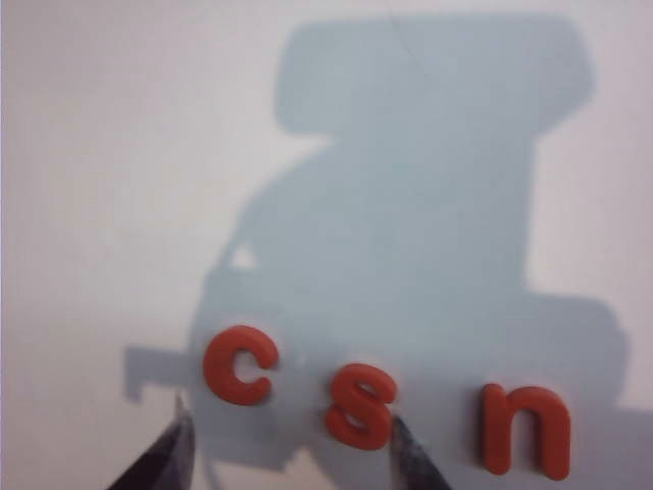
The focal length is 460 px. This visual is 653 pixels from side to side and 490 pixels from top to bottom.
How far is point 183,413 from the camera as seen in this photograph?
15.5 cm

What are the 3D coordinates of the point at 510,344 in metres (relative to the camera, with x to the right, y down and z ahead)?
(0.049, 0.028, 0.129)

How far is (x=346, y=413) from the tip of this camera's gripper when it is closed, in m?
0.05

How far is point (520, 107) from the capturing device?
0.399 feet

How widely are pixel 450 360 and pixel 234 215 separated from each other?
7.7 cm

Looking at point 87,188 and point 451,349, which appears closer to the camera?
point 451,349

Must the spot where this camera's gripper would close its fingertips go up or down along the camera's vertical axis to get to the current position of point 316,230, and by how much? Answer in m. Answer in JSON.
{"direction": "up", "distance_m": 0.041}

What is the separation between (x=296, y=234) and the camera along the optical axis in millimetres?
139

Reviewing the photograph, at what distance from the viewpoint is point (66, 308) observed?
160 millimetres

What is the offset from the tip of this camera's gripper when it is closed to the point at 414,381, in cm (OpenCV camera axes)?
(3.3, 0.3, 4.0)

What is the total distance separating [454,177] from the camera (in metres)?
0.13

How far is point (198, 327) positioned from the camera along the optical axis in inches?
5.91

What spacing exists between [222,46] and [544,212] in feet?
0.34

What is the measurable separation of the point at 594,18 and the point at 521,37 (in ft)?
0.06

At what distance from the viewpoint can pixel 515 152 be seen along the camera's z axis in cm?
12.3

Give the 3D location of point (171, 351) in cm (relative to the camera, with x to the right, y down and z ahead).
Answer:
(-5.3, 3.6, 15.3)

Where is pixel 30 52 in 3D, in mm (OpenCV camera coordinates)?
(-99, -63, 152)

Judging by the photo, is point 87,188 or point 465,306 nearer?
point 465,306

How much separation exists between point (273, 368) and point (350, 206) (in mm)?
56

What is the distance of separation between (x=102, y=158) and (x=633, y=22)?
0.15 m

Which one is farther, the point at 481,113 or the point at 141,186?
the point at 141,186

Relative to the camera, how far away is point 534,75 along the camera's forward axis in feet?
0.39

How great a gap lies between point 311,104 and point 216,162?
34mm

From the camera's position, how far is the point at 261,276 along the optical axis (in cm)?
14.3

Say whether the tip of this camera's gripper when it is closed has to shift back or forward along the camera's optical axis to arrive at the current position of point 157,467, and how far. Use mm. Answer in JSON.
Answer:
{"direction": "back", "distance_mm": 17}
